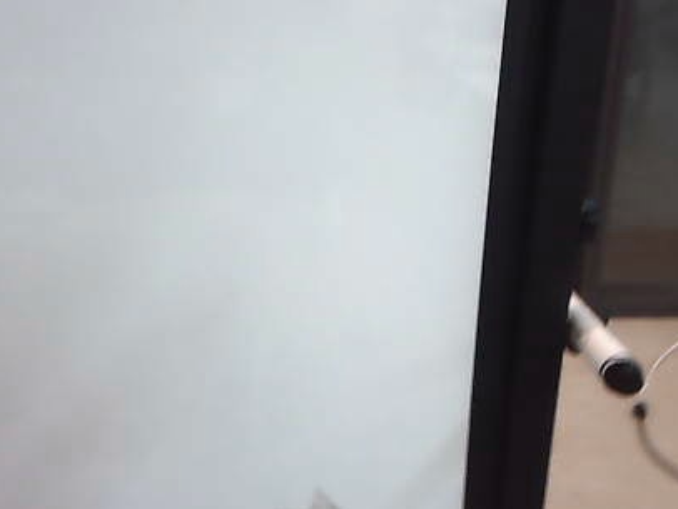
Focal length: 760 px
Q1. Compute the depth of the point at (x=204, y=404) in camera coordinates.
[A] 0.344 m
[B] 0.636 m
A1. A

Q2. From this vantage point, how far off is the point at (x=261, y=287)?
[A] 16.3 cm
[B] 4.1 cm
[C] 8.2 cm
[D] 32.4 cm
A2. D

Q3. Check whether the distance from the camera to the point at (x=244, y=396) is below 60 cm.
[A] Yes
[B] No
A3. A

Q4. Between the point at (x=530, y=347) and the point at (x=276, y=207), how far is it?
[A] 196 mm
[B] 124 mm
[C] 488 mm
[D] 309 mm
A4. B

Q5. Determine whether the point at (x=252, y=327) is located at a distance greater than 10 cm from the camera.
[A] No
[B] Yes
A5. B

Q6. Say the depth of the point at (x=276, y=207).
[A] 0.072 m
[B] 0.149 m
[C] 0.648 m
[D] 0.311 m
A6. D

